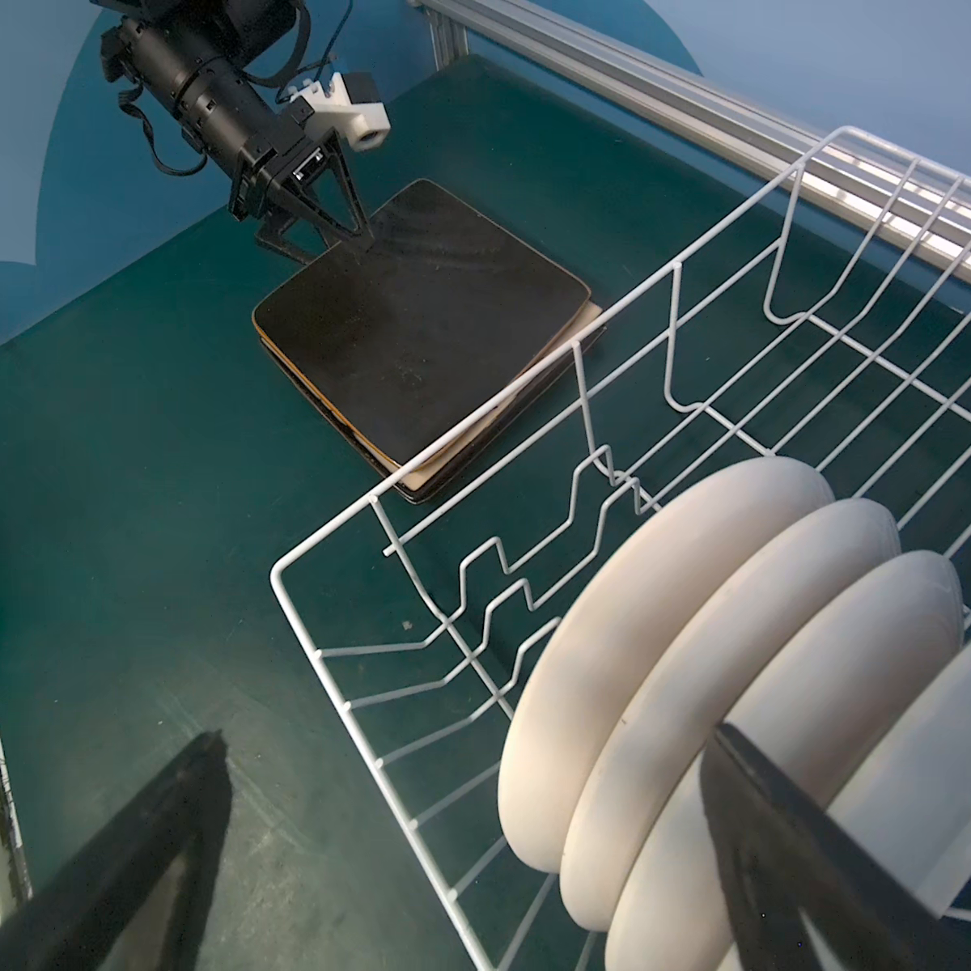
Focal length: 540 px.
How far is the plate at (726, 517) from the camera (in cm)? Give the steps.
True span: about 15.7 cm
Edges: (501, 821), (772, 457)
Span in pixels = sqrt((772 - 501)^2 + (821 - 457)^2) = 454 px
Distance = focal length * true span / span in pixels = 540 * 15.7 / 454 = 18.7 cm
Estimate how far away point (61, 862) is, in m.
0.335
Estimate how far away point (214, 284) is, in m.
0.566
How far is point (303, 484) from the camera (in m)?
0.435
